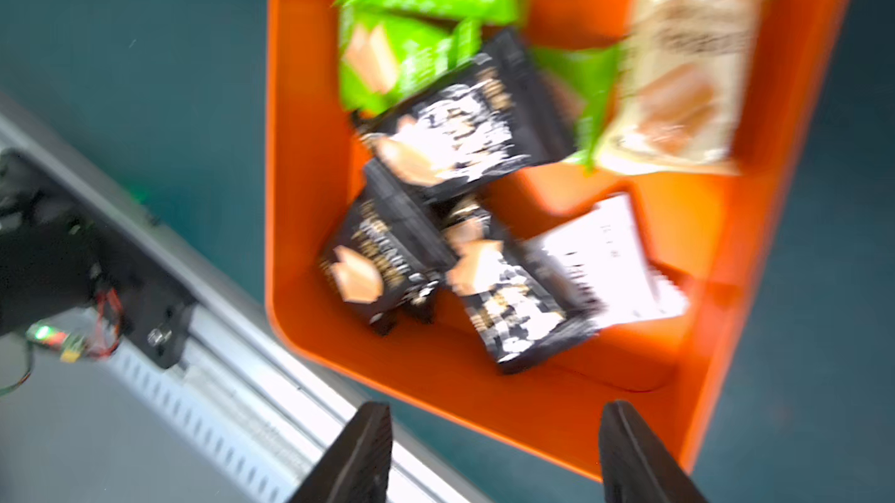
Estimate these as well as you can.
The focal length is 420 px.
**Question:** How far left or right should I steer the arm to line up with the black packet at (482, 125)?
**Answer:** About 0.2 cm to the right, I think.

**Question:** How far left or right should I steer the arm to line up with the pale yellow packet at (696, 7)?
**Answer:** About 7.8 cm to the right, I think.

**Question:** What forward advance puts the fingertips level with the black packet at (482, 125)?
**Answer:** 10.2 cm more.

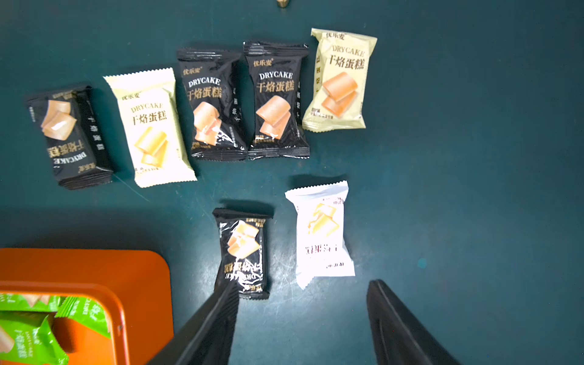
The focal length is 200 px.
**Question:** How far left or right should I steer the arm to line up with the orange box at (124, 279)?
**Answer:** About 13.8 cm to the left, I think.

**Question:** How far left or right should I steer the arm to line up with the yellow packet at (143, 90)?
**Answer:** About 13.2 cm to the left, I think.

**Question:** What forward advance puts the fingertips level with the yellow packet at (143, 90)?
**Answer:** 12.8 cm more.

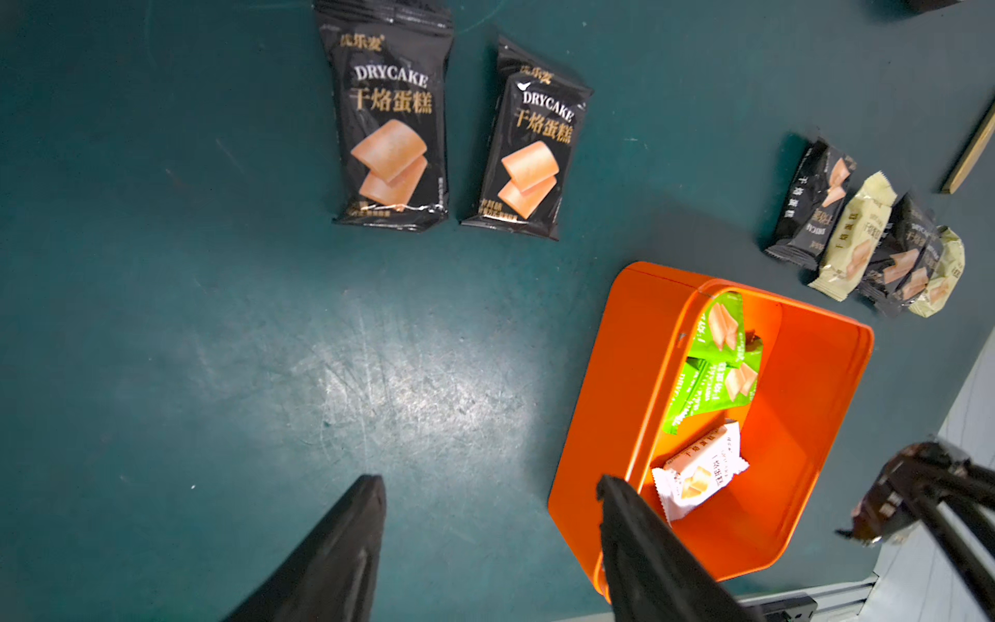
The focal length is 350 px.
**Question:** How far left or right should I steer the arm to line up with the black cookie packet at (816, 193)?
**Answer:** About 22.4 cm to the right, I think.

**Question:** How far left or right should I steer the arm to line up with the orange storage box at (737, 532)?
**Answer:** About 19.5 cm to the right, I think.

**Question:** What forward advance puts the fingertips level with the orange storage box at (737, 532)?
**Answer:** 10.7 cm more.

